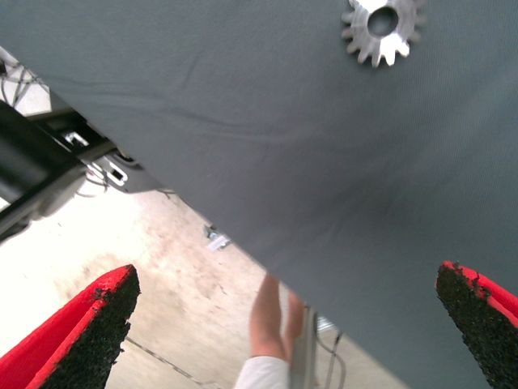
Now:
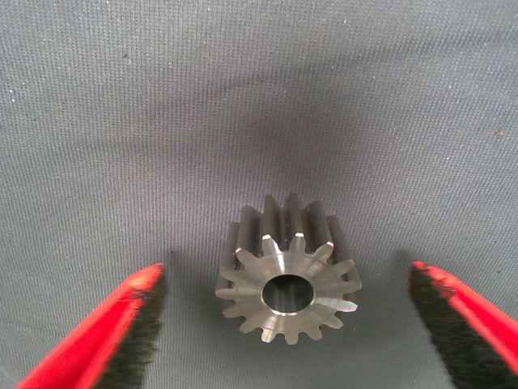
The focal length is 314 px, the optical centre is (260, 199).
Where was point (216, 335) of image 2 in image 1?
[340, 109]
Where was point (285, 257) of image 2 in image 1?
out of view
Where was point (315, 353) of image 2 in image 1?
[412, 108]
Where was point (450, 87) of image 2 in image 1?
out of view
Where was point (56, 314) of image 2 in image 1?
[242, 117]
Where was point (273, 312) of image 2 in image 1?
[373, 36]
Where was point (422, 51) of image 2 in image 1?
out of view
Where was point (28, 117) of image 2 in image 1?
out of view
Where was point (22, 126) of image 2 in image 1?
out of view
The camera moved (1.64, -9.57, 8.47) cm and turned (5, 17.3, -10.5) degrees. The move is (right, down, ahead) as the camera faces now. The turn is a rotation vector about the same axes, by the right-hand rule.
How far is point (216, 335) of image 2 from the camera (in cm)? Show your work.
Match in image 1: (340, 109)
Lens distortion: small
With the camera's turn undone = (340, 109) rotated by (-5, -17.3, 10.5) degrees = (255, 147)
Parallax in y = 147 − 335 = -188 px
Pixels from centre = 147 − 199 = -52 px
Depth = (focal length × move down − pixels from centre × move ahead) ÷ parallax = (314 × (-9.57) − (-52) × 8.47) ÷ (-188) = (-3004.98 − (-440.44)) ÷ (-188) = -2564.54 ÷ (-188) = 13.6 cm
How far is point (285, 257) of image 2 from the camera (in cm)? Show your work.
Match in image 1: out of view, so can't triangulate
Depth ≈ 8.5 cm
